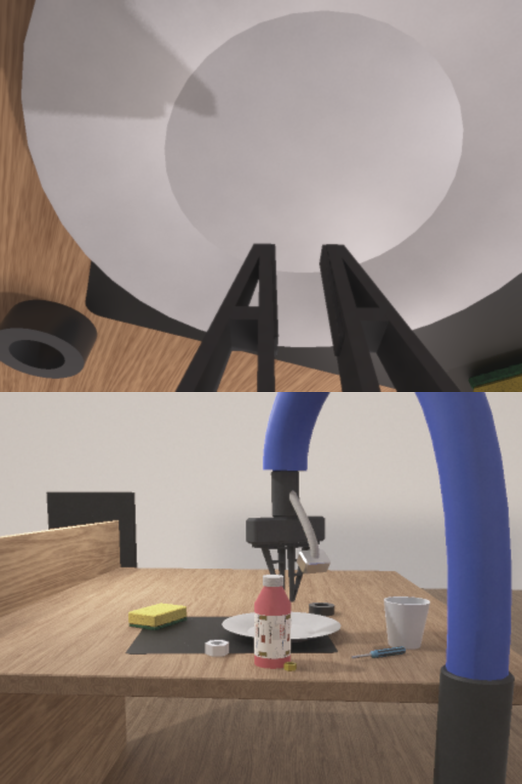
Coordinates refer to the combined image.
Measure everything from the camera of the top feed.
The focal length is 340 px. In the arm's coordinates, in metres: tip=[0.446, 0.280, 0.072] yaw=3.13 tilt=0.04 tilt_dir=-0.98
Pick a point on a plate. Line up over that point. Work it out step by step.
Plate: at (283, 146)
Where the gripper would land: (290, 159)
Offset right in the image ≈ -0.003 m
Offset up in the image ≈ 0.006 m
Image right, in the arm's axes = (cos(yaw), sin(yaw)) = (cos(3.13), sin(3.13)) = (-1.000, 0.012)
Image up, in the arm's axes = (-sin(yaw), cos(yaw)) = (-0.012, -1.000)
Move = offset right × image right + offset up × image up = -0.003 × (-1.000, 0.012) + 0.006 × (-0.012, -1.000) = (0.003, -0.006) m
New position = tip + move = (0.446, 0.280) + (0.003, -0.006) = (0.449, 0.274) m
Distance to move = √(0.003² + (-0.006)²) = 0.007 m
Lined up before moving (within 0.02 m)? 0.007 < 0.02, so yes
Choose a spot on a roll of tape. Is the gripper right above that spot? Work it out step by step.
Roll of tape: at (49, 330)
Where the gripper would land: (290, 159)
Offset right in the image ≈ -0.131 m
Offset up in the image ≈ -0.105 m
Image right, in the arm's axes = (cos(yaw), sin(yaw)) = (cos(3.13), sin(3.13)) = (-1.000, 0.012)
Image up, in the arm's axes = (-sin(yaw), cos(yaw)) = (-0.012, -1.000)
Move = offset right × image right + offset up × image up = -0.131 × (-1.000, 0.012) + (-0.105) × (-0.012, -1.000) = (0.132, 0.103) m
New position = tip + move = (0.446, 0.280) + (0.132, 0.103) = (0.578, 0.383) m
Distance to move = √(0.132² + 0.103²) = 0.167 m
Lined up (within 0.02 m)? 0.167 ≥ 0.02, so no
